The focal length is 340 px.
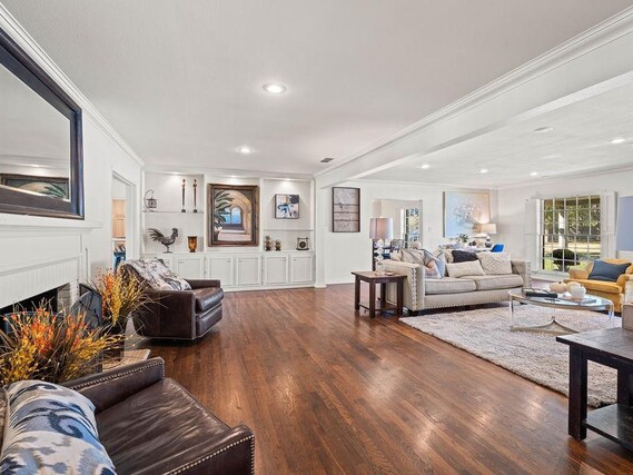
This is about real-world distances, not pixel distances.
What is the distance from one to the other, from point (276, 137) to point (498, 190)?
7569 mm

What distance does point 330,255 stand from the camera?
302 inches

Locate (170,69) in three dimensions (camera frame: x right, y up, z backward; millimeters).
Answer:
(-1101, 1270, -2577)

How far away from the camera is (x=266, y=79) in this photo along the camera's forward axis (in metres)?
2.74

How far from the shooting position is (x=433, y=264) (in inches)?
203

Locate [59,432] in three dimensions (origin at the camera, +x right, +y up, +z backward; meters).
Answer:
(-0.66, -0.50, -0.87)

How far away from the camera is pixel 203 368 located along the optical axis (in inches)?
117

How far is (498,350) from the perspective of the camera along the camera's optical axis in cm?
339

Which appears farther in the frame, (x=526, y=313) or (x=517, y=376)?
(x=526, y=313)

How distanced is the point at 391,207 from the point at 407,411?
8801mm

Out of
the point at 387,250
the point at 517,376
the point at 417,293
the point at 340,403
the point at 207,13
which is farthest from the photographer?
the point at 387,250

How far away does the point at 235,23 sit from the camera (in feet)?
6.65

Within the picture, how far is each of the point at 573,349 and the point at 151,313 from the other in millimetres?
3571

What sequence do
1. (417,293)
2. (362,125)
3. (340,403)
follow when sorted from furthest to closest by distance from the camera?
(417,293) → (362,125) → (340,403)

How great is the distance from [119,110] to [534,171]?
24.6ft

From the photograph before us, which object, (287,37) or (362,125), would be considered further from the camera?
(362,125)

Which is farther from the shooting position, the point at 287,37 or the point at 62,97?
the point at 62,97

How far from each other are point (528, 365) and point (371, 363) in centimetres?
138

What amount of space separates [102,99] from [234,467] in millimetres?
3331

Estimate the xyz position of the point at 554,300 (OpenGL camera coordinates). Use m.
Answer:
(2.71, -0.72, -3.90)

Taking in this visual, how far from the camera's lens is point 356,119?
3.66m

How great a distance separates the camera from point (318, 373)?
289 cm

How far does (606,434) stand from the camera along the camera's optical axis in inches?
72.9
